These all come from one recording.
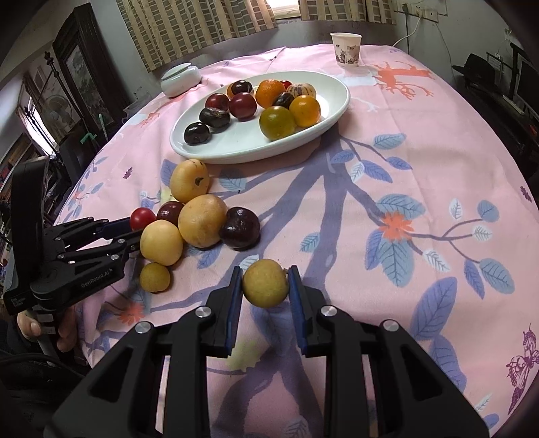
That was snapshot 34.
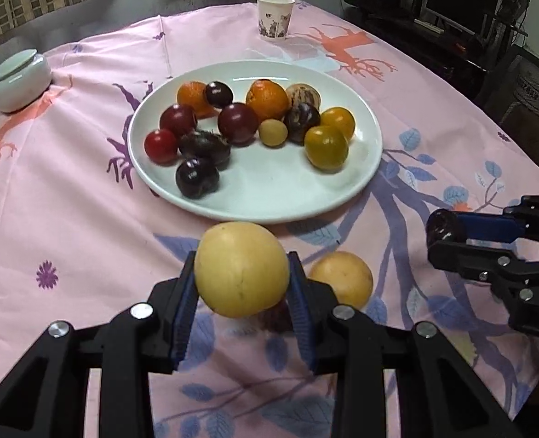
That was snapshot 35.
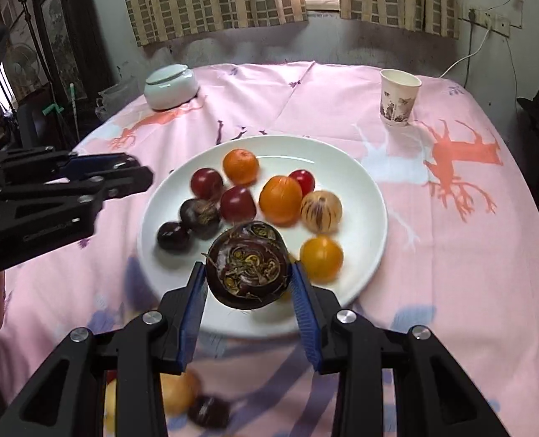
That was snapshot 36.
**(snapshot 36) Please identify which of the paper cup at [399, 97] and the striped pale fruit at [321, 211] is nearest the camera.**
The striped pale fruit, by the look of it.

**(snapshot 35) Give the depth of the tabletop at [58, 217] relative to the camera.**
I'd say 0.218 m.

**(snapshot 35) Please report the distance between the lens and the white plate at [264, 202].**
That's 0.236 m.

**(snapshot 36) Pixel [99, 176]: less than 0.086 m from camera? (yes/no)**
no

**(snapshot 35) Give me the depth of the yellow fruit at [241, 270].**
Looks like 0.093 m.

